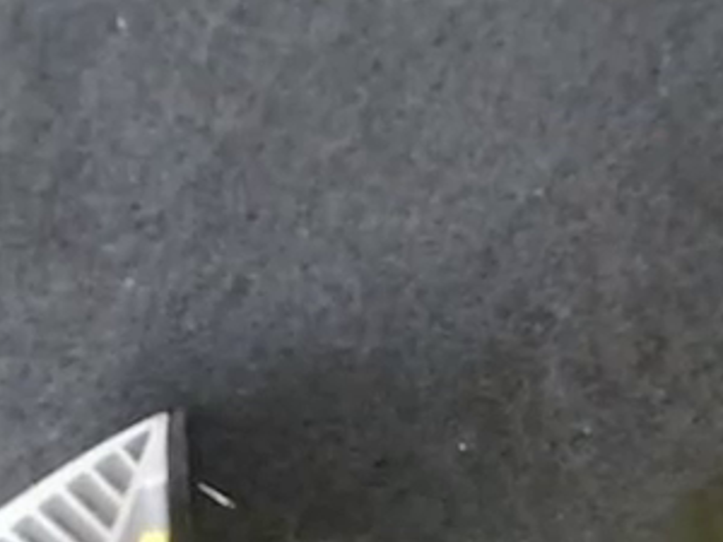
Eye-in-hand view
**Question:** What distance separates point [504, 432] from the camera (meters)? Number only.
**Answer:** 0.119

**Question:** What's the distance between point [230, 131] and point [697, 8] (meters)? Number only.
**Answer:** 0.045

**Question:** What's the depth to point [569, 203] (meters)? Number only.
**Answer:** 0.112

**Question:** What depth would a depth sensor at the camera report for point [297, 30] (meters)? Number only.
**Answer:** 0.101

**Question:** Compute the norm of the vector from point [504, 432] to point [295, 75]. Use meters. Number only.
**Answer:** 0.045

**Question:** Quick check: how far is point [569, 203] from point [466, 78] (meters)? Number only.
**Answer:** 0.017

